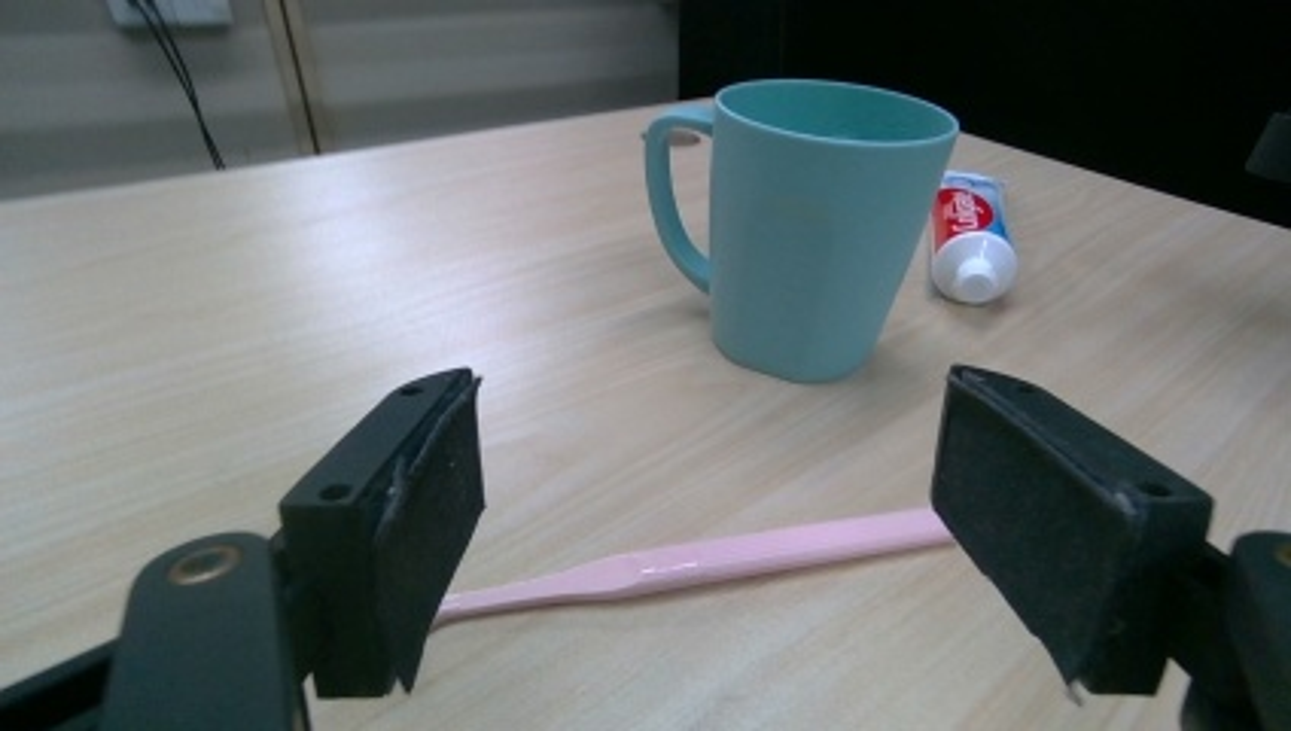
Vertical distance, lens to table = 16.1 centimeters
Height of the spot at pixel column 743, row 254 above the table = 5.3 centimeters
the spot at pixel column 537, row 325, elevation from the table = 0.0 centimeters
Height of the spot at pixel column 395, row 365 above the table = 0.0 centimeters
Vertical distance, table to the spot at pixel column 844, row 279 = 5.1 centimeters
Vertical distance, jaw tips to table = 8.9 centimeters
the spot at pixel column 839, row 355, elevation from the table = 1.5 centimeters
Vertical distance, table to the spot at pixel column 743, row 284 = 4.0 centimeters
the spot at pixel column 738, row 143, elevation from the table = 9.3 centimeters
